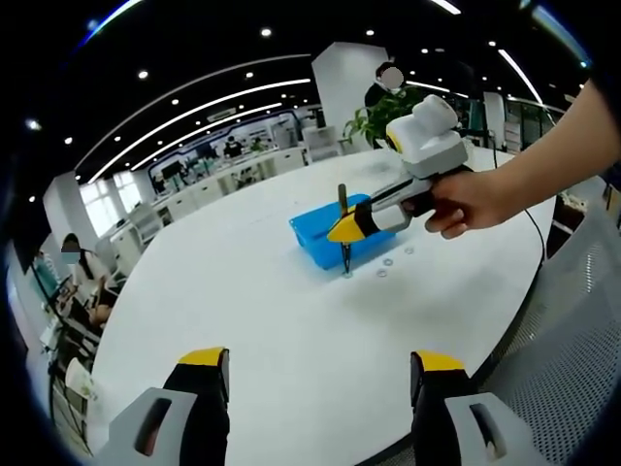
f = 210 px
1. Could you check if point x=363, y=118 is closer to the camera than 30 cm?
no
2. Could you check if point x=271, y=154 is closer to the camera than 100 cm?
no
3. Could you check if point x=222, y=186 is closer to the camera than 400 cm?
yes
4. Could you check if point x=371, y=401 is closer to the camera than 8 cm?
no
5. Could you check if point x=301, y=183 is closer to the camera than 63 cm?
no
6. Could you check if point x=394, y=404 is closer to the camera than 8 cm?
no
